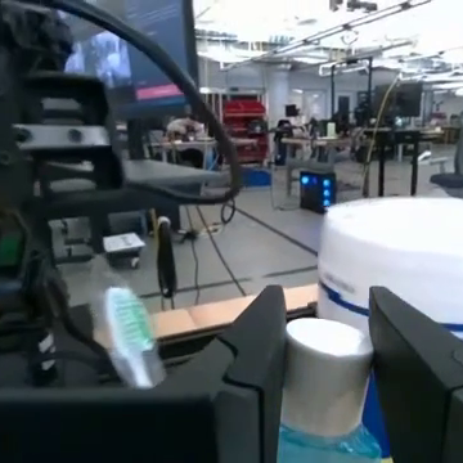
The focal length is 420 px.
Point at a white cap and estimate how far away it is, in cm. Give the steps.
Pixel: (328, 346)
Opposite edges: (323, 435), (331, 320)
Size in pixels = sqrt((331 - 323)**2 + (435 - 320)**2) = 115 px
Real size ~ 2.6 cm
Depth = focal length * real size / size in pixels = 420 * 2.6 / 115 = 9.5 cm
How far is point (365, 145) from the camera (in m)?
5.308
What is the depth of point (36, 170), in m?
0.184
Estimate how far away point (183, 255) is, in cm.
352.5
